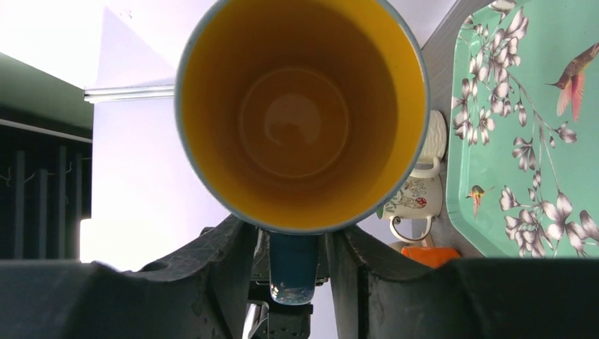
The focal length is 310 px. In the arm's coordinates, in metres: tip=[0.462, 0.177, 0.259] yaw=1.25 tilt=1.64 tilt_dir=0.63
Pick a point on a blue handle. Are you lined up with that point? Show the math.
Blue handle: at (294, 248)
Where the gripper would land if lowered vertically: right of the image
Error right in the image ≈ -0.029 m
Error up in the image ≈ 0.005 m
Image right, in the arm's axes = (cos(yaw), sin(yaw)) = (cos(1.25), sin(1.25)) = (0.315, 0.949)
Image up, in the arm's axes = (-sin(yaw), cos(yaw)) = (-0.949, 0.315)
Move = error right * image right + error up * image up = -0.029 * (0.315, 0.949) + 0.005 * (-0.949, 0.315) = (-0.014, -0.026) m
New position = tip + move = (0.462, 0.177) + (-0.014, -0.026) = (0.448, 0.151) m
Length of the move = sqrt((-0.014)^2 + (-0.026)^2) = 0.030 m
Lined up (within 0.02 m)? 0.030 >= 0.02, so no
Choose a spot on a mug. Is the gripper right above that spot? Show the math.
Mug: at (302, 86)
Where the gripper would land if lowered vertically: right of the image
Error right in the image ≈ 0.009 m, ignoring height (the point only appears left of the landing spot because of the viewpoint)
Error up in the image ≈ -0.058 m
Image right, in the arm's axes = (cos(yaw), sin(yaw)) = (cos(1.25), sin(1.25)) = (0.315, 0.949)
Image up, in the arm's axes = (-sin(yaw), cos(yaw)) = (-0.949, 0.315)
Move = error right * image right + error up * image up = 0.009 * (0.315, 0.949) + (-0.058) * (-0.949, 0.315) = (0.058, -0.010) m
New position = tip + move = (0.462, 0.177) + (0.058, -0.010) = (0.520, 0.167) m
Length of the move = sqrt(0.058^2 + (-0.010)^2) = 0.059 m
Lined up (within 0.02 m)? 0.059 >= 0.02, so no
